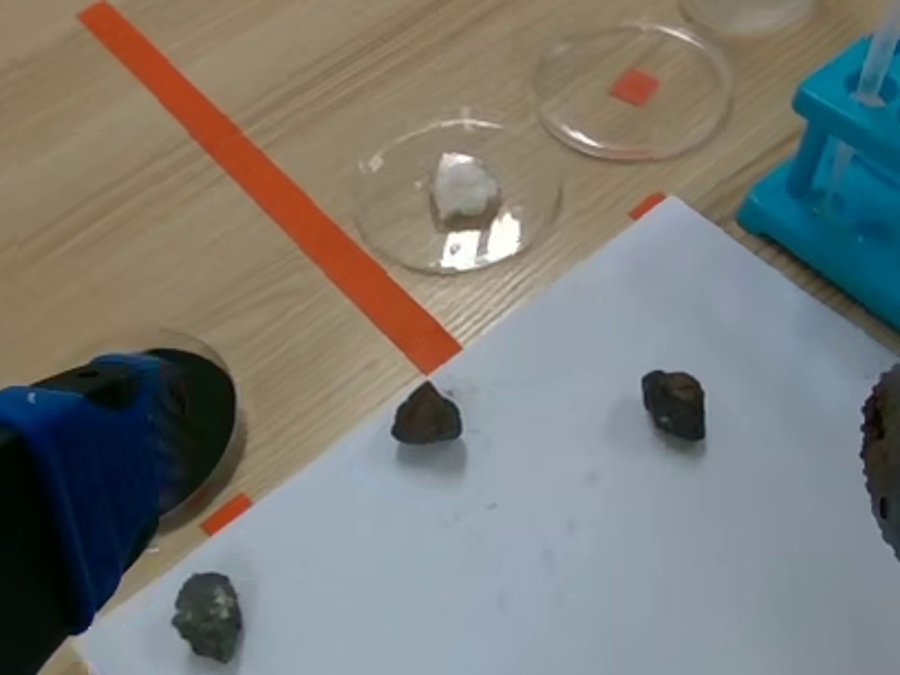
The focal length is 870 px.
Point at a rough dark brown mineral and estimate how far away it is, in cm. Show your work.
Location: (208, 620)
Edge pixels: (198, 653), (220, 575)
Size in pixels = √((220 - 198)² + (653 - 575)²) = 81 px
True size ≈ 2.6 cm
Depth = focal length · true size / size in pixels = 870 · 2.6 / 81 = 27.9 cm
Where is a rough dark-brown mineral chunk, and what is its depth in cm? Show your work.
Location: (673, 400)
Edge pixels: (673, 373), (673, 435)
Size in pixels = 435 - 373 = 62 px
True size ≈ 2.2 cm
Depth = focal length · true size / size in pixels = 870 · 2.2 / 62 = 30.9 cm
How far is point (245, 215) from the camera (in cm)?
39.5
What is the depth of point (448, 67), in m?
0.434
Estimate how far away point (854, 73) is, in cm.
30.0
